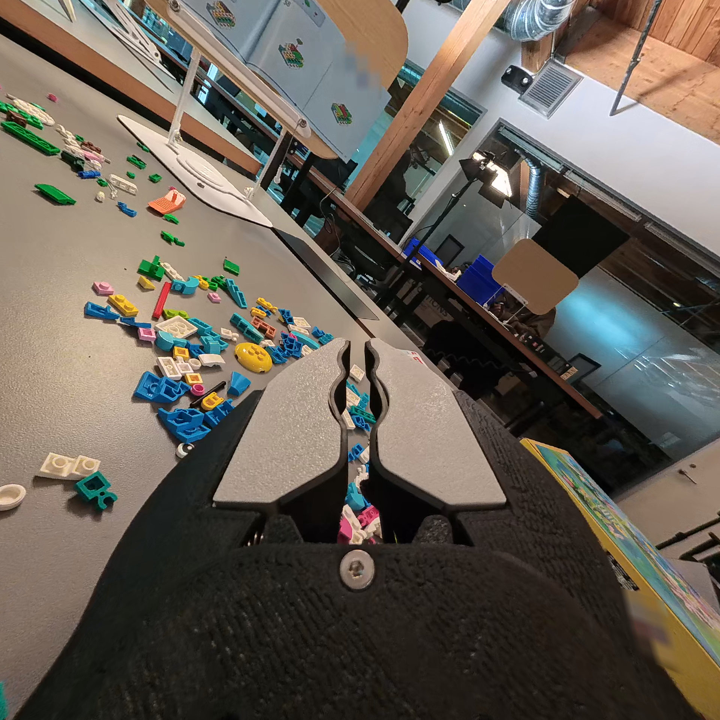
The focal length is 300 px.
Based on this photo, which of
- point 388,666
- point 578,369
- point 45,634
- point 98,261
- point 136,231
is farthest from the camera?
point 578,369

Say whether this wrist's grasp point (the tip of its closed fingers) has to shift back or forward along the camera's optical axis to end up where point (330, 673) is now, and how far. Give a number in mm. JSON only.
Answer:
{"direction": "back", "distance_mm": 104}

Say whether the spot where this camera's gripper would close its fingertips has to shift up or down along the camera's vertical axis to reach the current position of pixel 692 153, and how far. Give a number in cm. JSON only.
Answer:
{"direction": "up", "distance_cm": 182.7}

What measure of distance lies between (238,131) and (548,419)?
4.318 meters

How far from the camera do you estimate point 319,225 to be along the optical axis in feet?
12.368

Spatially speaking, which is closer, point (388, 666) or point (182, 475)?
point (388, 666)

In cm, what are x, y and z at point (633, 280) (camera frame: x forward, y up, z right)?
(299.4, 78.6, 270.8)

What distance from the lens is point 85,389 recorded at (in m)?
0.144

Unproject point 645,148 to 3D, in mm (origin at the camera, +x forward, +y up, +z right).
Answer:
(2829, 1979, 2674)

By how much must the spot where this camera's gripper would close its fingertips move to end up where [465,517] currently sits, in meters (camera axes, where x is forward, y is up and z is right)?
(-0.082, -0.042, 0.021)

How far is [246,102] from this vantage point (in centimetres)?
300.7

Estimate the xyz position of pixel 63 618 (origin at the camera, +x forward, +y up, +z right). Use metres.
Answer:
(0.092, -0.079, -0.090)

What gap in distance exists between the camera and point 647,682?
0.041 meters

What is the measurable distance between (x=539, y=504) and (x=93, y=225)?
33.0 cm

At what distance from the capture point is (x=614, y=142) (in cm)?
293.4

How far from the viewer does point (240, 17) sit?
16.14 inches

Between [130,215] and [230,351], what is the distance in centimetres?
17.6

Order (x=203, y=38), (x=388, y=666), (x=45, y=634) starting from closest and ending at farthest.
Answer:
(x=388, y=666), (x=45, y=634), (x=203, y=38)

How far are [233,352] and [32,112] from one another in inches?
12.84

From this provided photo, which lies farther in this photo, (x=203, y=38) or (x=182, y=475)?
(x=203, y=38)

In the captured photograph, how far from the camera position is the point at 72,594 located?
0.096 m

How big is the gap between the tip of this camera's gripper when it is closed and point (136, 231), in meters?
0.260

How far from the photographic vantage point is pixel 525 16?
7.840ft

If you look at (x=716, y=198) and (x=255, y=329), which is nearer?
(x=255, y=329)

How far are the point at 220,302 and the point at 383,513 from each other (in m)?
0.256

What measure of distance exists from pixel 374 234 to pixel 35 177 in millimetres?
1696

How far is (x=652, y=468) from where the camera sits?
9.901 ft
